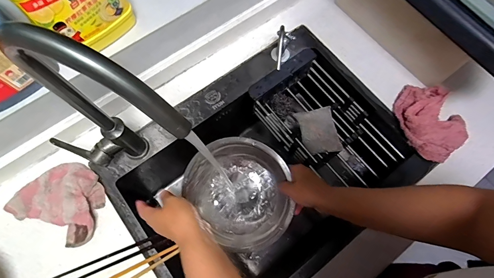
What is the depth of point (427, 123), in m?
0.598
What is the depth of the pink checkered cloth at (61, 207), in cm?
56.8
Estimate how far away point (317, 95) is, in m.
0.638
